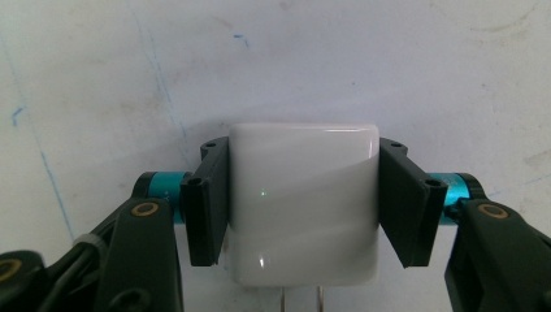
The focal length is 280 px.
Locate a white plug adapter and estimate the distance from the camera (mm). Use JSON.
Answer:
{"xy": [302, 200], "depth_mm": 85}

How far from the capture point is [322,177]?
8.5 cm

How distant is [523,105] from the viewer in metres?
0.110

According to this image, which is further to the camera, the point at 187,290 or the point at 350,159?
the point at 187,290

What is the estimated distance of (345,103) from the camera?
10.9 cm

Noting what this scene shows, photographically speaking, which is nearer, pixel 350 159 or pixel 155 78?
pixel 350 159

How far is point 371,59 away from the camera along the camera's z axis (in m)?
0.110

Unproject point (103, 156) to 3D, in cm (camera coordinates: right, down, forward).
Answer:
(-6.6, 0.0, 10.9)

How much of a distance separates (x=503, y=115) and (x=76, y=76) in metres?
0.169

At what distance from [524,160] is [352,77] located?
0.074 meters

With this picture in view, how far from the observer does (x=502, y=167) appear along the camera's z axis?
4.27 inches

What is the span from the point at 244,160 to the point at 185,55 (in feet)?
0.179

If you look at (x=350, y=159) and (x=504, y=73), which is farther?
(x=504, y=73)

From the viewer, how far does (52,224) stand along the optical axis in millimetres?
107

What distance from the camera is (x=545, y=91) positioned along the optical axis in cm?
11.1

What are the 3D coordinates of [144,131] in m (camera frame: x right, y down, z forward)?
(-0.050, -0.009, 0.109)

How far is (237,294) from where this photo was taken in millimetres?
109
